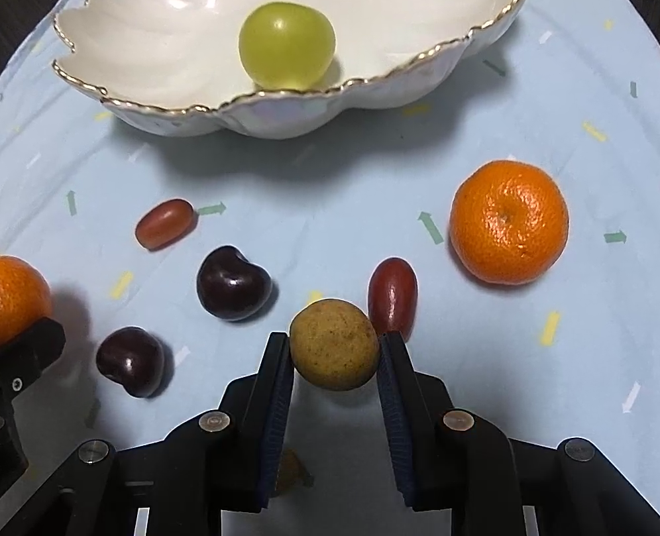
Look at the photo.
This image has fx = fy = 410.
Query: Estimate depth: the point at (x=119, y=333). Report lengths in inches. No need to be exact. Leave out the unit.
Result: 6
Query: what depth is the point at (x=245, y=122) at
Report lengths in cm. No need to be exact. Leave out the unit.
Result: 14
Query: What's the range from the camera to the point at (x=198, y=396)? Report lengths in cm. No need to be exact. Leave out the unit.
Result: 16
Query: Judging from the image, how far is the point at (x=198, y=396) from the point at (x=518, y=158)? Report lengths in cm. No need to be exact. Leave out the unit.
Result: 18
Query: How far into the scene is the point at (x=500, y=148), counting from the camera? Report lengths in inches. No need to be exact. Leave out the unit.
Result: 7
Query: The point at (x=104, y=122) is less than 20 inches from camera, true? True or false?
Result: true
